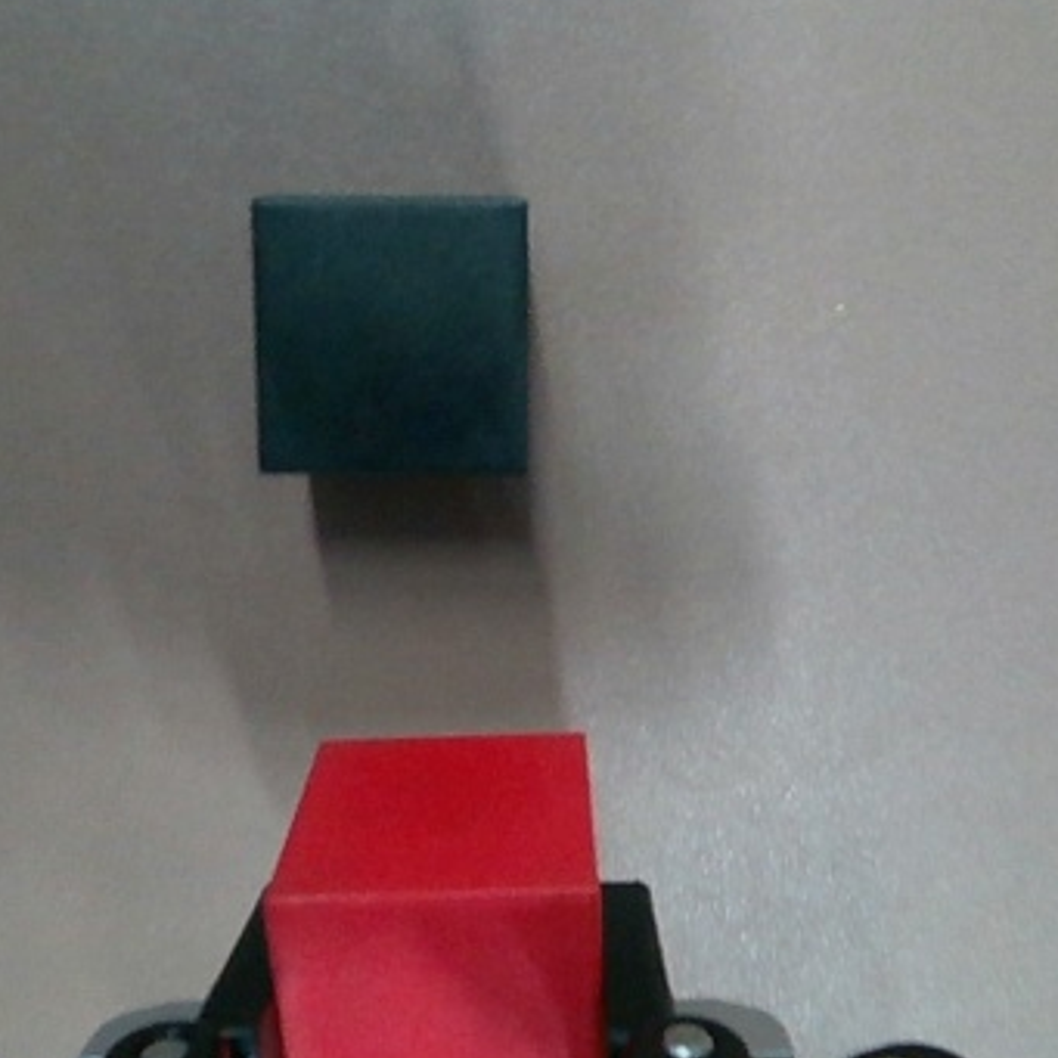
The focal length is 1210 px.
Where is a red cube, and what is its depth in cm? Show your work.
Position in the image: (439, 954)
Edge pixels: (266, 954), (604, 943)
Size in the image = √((604 − 266)² + (954 − 943)²) = 338 px
Actual size ≈ 3.5 cm
Distance from the camera = focal length × actual size / size in the image = 1210 × 3.5 / 338 = 12.5 cm
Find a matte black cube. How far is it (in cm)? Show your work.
Position in the image: (395, 336)
Edge pixels: (390, 197), (390, 476)
Size in the image = 476 − 197 = 279 px
Actual size ≈ 3.5 cm
Distance from the camera = focal length × actual size / size in the image = 1210 × 3.5 / 279 = 15.2 cm
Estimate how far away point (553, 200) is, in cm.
18.1
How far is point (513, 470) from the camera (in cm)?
15.3
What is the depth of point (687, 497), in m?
0.189
